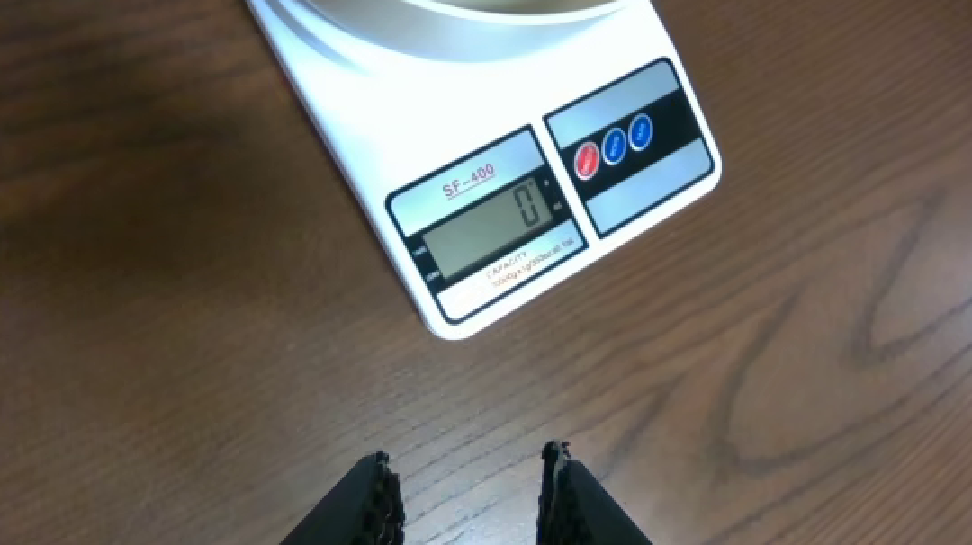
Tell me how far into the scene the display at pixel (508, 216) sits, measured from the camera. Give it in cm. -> The depth is 23.0 centimeters.
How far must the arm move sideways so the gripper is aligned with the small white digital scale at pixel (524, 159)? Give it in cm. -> 2.0 centimeters right.
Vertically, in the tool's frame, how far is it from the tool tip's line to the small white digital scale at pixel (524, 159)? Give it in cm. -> Offset is 1.6 centimeters up.
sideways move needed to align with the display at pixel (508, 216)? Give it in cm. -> It's 1.3 centimeters right.
